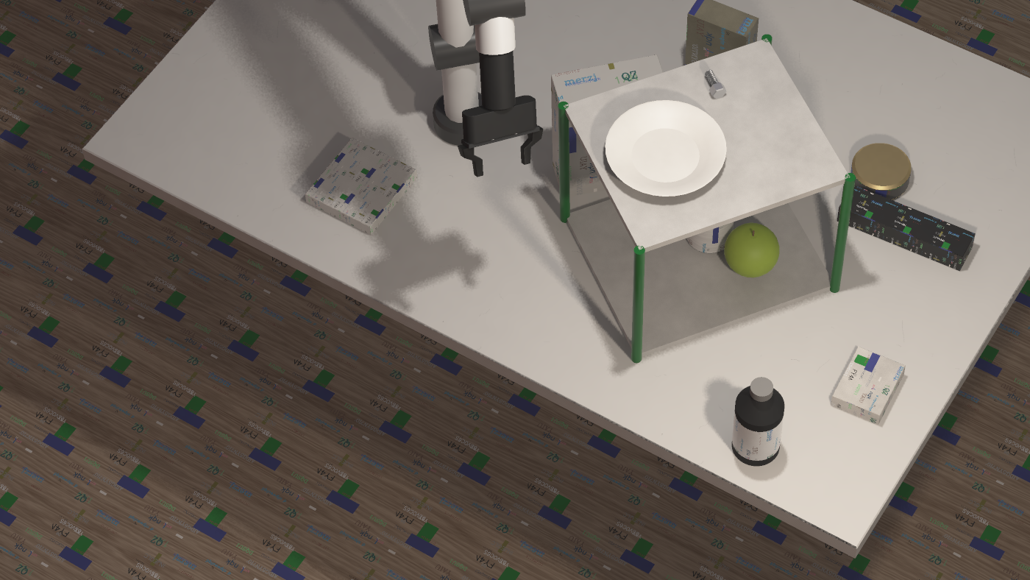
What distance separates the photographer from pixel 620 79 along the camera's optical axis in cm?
349.5

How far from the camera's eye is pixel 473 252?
359.5cm

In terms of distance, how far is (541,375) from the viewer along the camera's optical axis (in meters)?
3.48

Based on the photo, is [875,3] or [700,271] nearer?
[700,271]

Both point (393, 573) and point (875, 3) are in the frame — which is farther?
point (875, 3)

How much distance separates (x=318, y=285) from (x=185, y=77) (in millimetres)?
719

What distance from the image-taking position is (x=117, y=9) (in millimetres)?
4789

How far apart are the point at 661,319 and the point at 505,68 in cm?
49.3

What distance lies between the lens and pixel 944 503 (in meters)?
4.14

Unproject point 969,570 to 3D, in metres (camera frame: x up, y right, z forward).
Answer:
(-0.453, 0.734, 4.071)

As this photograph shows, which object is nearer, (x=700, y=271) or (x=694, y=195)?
(x=694, y=195)

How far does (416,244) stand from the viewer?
3605mm

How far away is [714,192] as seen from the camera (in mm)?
3320

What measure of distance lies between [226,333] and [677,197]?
4.216ft

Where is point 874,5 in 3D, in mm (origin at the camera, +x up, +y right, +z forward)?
(536, 677, 4747)

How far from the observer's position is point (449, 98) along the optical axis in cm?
364.4

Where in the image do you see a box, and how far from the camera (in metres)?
(867, 385), 3.423 metres

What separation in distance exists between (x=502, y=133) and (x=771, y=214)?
532mm
